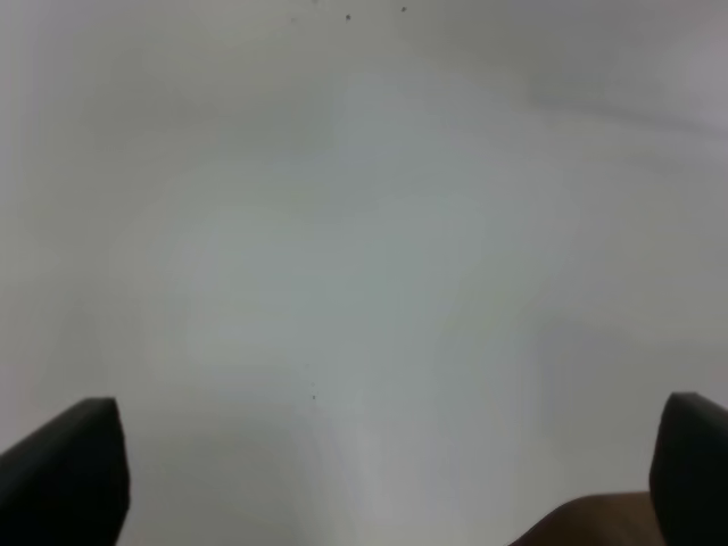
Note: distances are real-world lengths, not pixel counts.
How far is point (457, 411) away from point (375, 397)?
3.7 centimetres
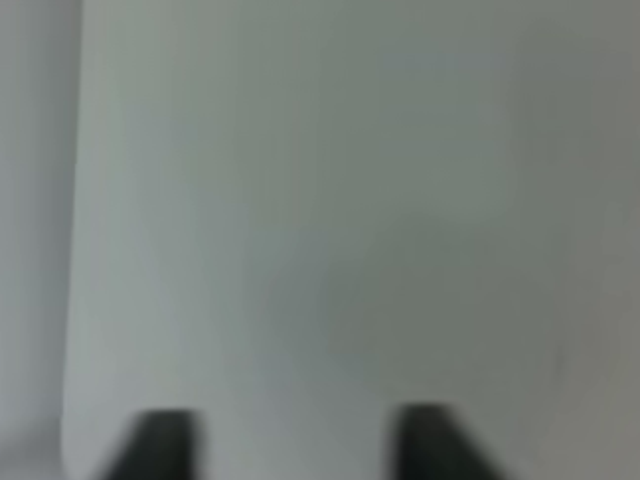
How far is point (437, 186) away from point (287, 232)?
7.7 centimetres
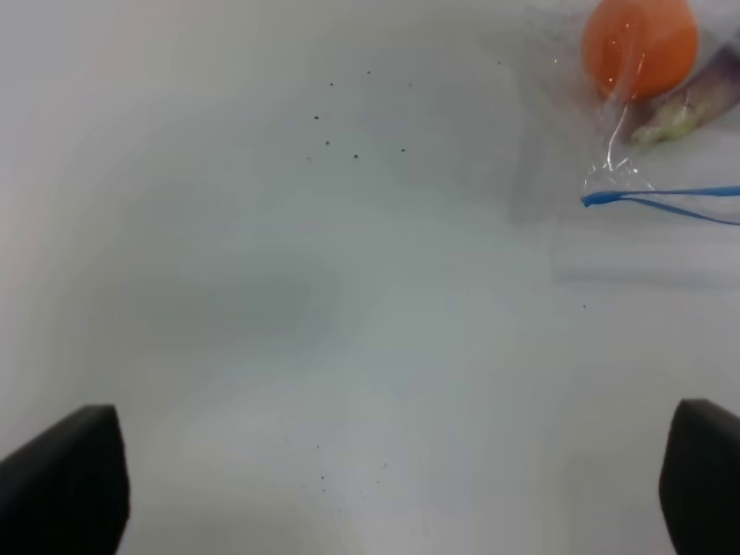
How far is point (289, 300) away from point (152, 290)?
7.3 centimetres
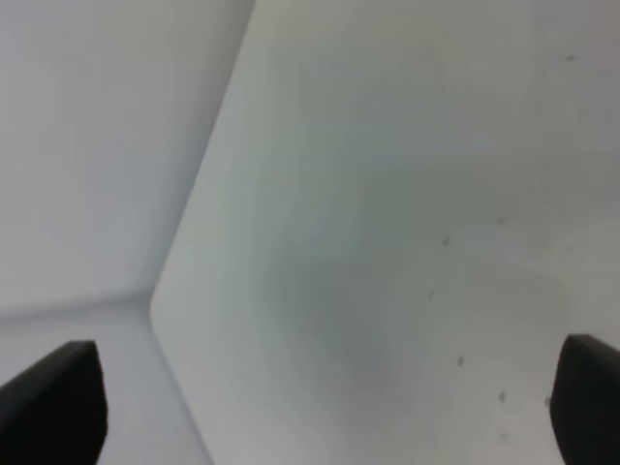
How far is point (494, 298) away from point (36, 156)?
39.8 centimetres
